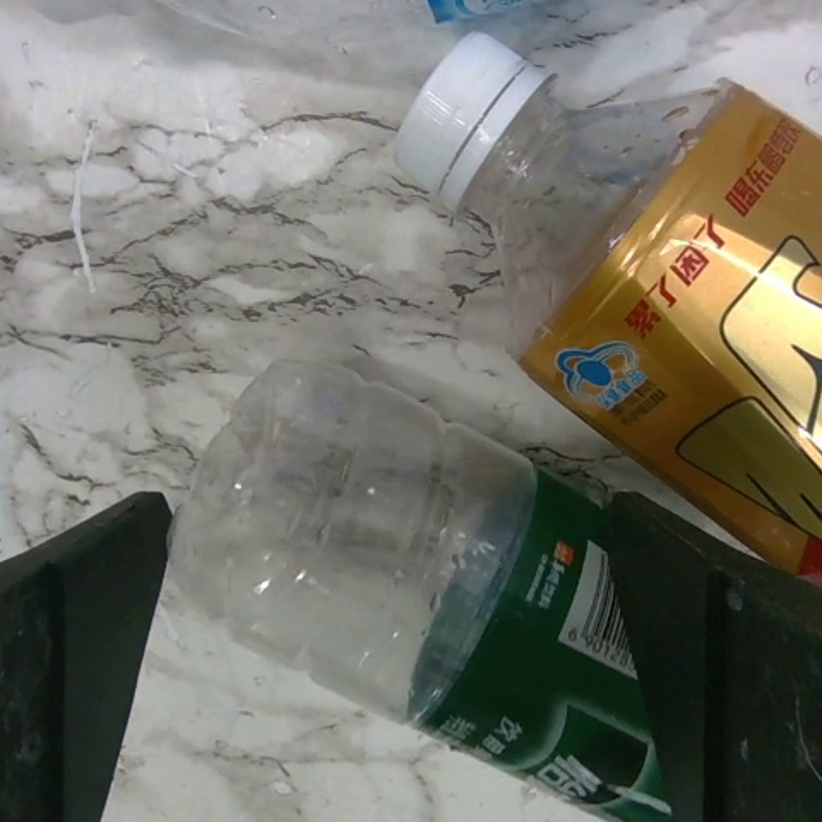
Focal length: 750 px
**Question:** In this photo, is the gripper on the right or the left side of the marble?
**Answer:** right

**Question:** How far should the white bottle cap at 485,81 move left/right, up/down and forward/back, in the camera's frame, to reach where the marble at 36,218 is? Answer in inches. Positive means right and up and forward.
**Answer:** (-4.4, -0.2, 2.6)

